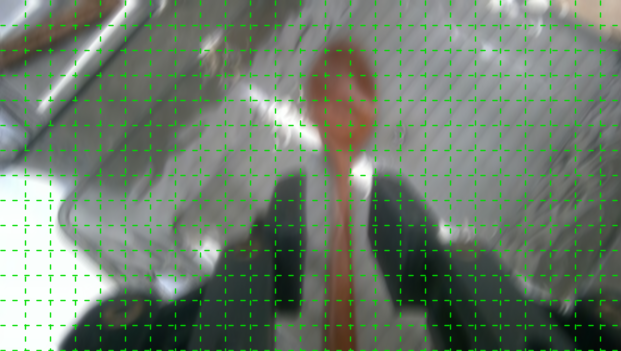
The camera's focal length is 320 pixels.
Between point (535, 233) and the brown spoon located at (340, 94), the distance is 12.2 centimetres.
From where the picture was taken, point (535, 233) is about 14.6 centimetres away.
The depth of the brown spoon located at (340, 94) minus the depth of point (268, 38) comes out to 3.2 centimetres.
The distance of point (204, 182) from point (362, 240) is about 9.9 centimetres.
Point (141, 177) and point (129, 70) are 4.6 centimetres apart.
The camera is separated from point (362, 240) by 17.7 centimetres.
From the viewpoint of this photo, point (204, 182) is 19.1 centimetres away.
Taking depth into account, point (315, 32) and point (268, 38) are 4.6 centimetres apart.
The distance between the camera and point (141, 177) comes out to 14.2 centimetres.
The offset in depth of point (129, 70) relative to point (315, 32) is -5.7 centimetres.
